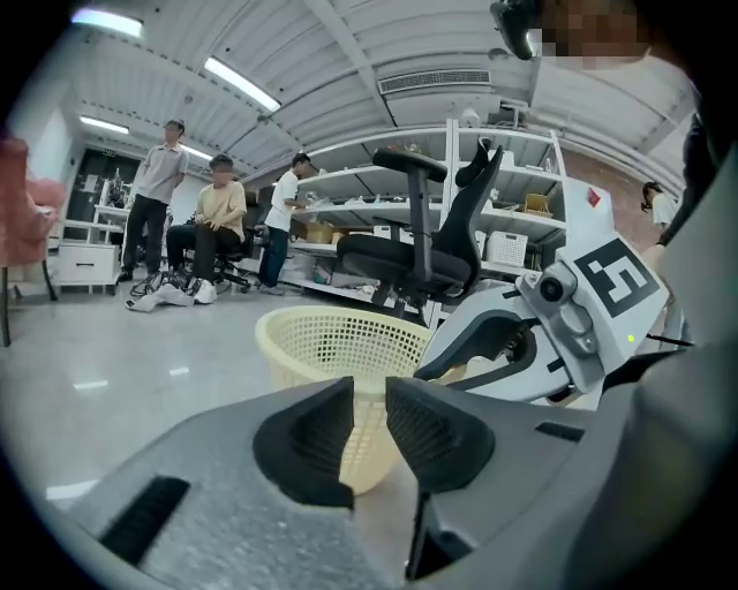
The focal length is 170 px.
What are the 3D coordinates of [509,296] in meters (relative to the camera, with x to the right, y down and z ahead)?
(0.121, 0.005, 0.125)

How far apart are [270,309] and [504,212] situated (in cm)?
191.8

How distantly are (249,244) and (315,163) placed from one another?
156.7cm

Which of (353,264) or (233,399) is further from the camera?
(353,264)

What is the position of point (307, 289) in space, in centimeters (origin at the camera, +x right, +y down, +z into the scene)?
(-88.5, -1.1, 246.8)

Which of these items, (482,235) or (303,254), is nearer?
(482,235)

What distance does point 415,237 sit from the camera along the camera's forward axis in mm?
498

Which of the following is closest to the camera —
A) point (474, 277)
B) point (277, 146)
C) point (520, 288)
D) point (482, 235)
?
point (520, 288)

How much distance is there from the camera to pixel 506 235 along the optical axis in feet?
3.32

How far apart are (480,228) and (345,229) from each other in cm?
166.8

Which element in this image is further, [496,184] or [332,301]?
[332,301]

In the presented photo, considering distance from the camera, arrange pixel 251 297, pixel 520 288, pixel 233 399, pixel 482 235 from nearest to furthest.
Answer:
pixel 520 288, pixel 233 399, pixel 482 235, pixel 251 297

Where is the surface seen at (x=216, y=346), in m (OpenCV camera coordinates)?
(-0.575, 0.212, 0.522)

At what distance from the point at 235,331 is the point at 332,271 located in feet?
4.50

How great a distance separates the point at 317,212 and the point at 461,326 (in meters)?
2.03

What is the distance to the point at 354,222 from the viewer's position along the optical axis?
2.12m

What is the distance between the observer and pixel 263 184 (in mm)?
3540

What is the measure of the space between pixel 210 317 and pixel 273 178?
404.4cm

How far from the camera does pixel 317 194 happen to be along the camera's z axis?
2.28 metres

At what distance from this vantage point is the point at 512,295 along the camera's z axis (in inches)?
4.91

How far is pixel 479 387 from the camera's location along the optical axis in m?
0.09

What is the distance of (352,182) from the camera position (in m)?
1.87

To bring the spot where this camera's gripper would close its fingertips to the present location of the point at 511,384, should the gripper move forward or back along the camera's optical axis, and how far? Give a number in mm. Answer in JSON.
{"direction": "back", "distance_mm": 23}

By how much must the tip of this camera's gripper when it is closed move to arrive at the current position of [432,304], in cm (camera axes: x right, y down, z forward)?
(49.5, 5.7, 118.6)

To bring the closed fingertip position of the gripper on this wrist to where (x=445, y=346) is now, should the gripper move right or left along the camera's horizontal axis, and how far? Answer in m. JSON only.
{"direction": "right", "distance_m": 0.050}

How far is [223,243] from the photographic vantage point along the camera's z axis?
3.992ft

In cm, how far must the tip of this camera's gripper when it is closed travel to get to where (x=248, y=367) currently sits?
56.5
